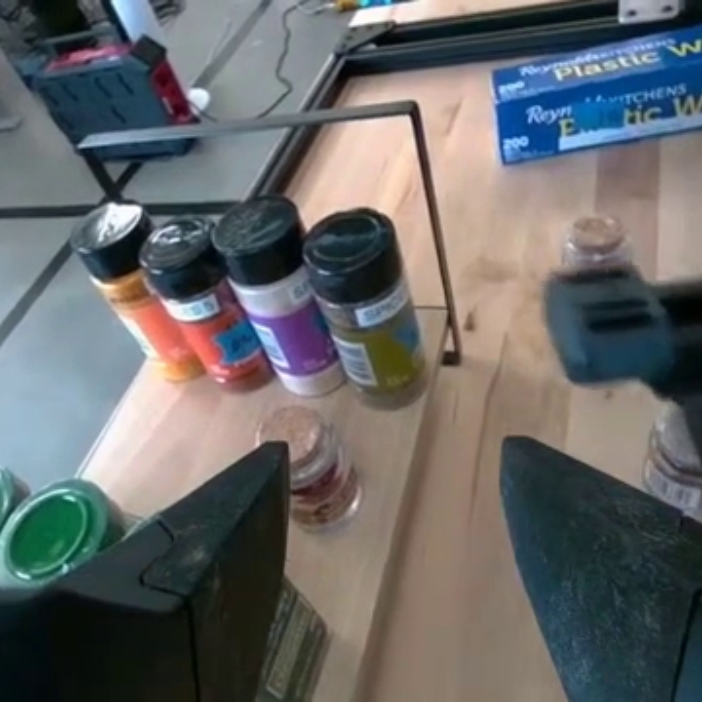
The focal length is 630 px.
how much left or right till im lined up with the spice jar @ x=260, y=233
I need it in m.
Left by 0.044 meters.
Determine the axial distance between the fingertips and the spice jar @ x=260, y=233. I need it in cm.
20.1 centimeters.
